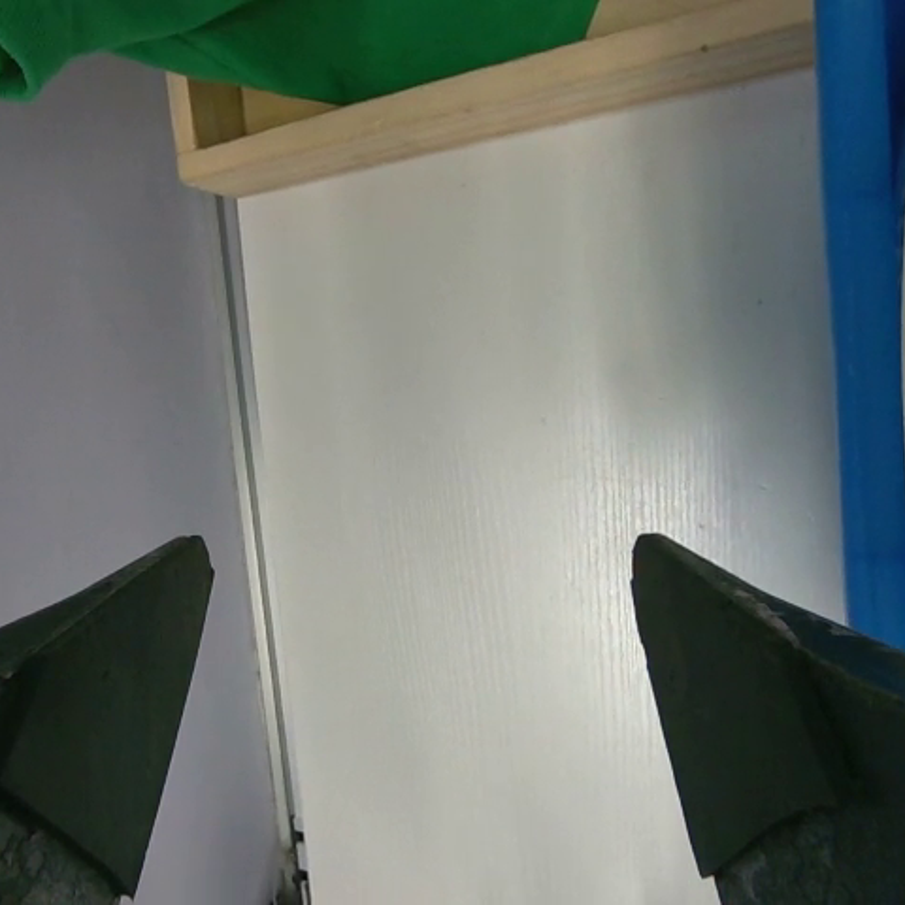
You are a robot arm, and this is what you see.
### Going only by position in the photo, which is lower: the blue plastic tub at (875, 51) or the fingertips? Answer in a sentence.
In the photo, the fingertips appear lower than the blue plastic tub at (875, 51).

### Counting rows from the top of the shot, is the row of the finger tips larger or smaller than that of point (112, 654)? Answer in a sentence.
The row number is smaller for the finger tips.

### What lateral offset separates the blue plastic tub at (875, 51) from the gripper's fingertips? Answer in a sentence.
The side-to-side move that centers the gripper on the blue plastic tub at (875, 51) is 134 mm right.

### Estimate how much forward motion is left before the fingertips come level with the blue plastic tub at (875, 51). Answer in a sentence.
Measured along the approach axis, the fingertips are short of the blue plastic tub at (875, 51) by 143 mm.

